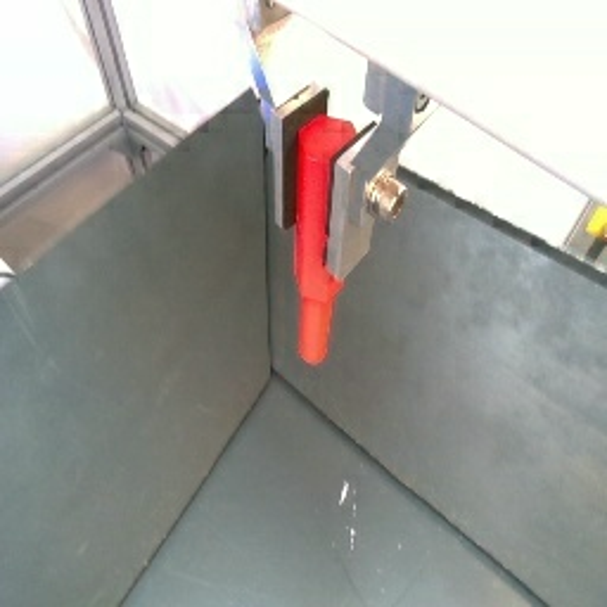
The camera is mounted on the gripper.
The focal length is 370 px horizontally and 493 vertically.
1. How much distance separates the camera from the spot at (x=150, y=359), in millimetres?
approx. 334 mm
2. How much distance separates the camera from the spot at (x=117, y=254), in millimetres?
approx. 319 mm
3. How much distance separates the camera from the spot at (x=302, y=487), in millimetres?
approx. 366 mm
